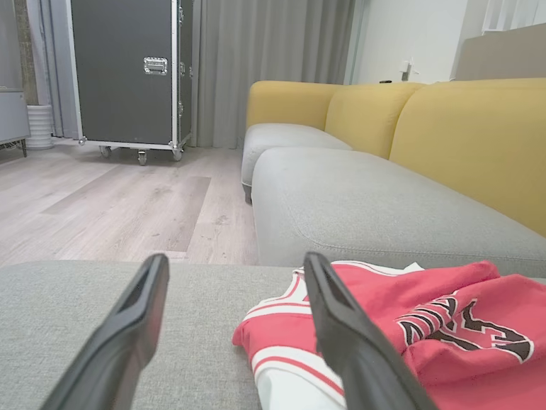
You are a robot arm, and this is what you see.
* **point (231, 108) distance to camera (feet):** 11.5
* **point (79, 30)/point (172, 225) farther from lens:** point (79, 30)
* **point (88, 320) distance to camera (feet):** 1.0
* **point (488, 318) depth (from camera) (feet):** 1.2
* **sensor-to-point (6, 109) distance (feet):** 7.1
